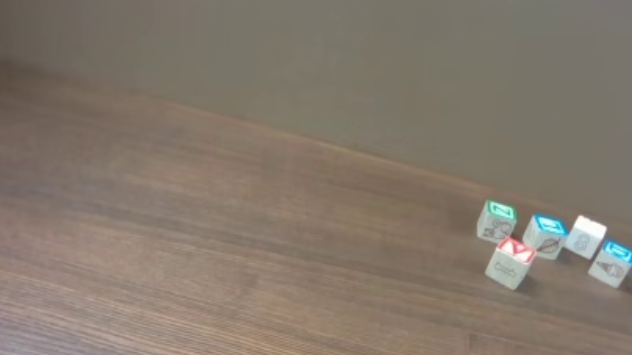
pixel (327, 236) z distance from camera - 445 mm
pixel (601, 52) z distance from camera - 522 mm
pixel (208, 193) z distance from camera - 473 mm
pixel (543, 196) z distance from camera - 606 mm
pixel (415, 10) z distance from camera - 543 mm
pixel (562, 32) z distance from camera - 522 mm
